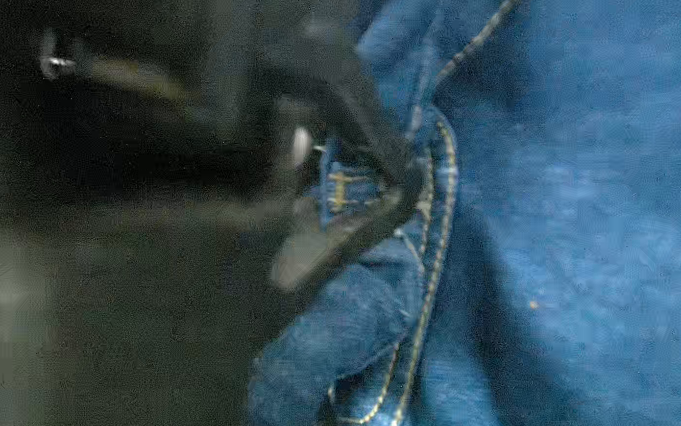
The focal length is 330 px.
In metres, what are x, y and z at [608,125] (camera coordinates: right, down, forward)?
(0.052, -0.016, 0.075)

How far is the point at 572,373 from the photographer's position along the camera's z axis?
0.076 meters

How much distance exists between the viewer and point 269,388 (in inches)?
2.77

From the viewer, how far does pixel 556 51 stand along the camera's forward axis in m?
0.081

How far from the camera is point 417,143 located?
0.294ft

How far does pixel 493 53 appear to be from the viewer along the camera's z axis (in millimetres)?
91

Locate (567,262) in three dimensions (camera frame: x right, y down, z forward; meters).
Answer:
(0.046, 0.010, 0.077)

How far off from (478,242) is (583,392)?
0.113ft

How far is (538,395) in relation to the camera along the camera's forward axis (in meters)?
0.081

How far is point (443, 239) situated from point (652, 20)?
0.058 meters

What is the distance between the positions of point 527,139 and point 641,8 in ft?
0.089

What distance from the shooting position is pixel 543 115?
0.083 metres

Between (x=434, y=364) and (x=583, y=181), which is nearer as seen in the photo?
(x=583, y=181)

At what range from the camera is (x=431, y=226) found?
10.2 centimetres

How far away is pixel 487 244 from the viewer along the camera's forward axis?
90 millimetres

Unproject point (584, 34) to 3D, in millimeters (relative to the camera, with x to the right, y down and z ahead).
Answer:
(50, -35, 78)

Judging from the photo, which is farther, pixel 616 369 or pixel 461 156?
pixel 461 156

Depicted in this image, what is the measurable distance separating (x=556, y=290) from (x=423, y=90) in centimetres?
5.0

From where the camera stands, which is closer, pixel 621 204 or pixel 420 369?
pixel 621 204

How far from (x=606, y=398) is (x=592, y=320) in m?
0.014
